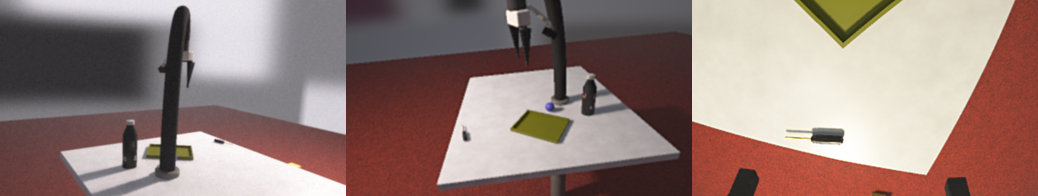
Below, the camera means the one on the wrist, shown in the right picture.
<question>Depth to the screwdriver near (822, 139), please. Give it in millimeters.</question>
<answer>Estimated at 463 mm.</answer>
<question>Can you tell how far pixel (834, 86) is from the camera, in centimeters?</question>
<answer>The depth is 41.7 cm.</answer>
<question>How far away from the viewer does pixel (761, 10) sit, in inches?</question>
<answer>Its depth is about 13.8 in.</answer>
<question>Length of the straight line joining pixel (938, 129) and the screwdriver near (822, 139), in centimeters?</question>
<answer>20.6 cm</answer>
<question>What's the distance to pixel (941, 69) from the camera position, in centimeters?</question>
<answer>About 39.1 cm from the camera.</answer>
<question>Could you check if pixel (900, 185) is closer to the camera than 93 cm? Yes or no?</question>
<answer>No.</answer>
